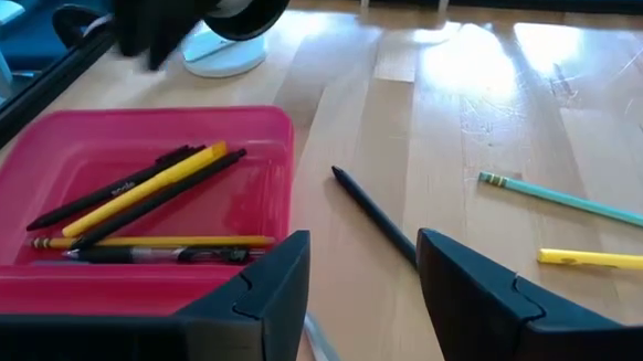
what depth is point 97,193 at about 11.1 inches
Which is the more distant of point 132,14 and point 234,204? point 234,204
As seen in the photo, which lies farther from the camera: point 242,241 or point 295,181? point 295,181
Is point 625,257 nearer to the camera than point 499,43, or the other way round? point 625,257
Not the pixel distance, the real one: how far is point 499,43 from point 132,14? about 15.8 inches
Compute the norm of the vector from point 295,181 to point 625,257. about 9.4 inches
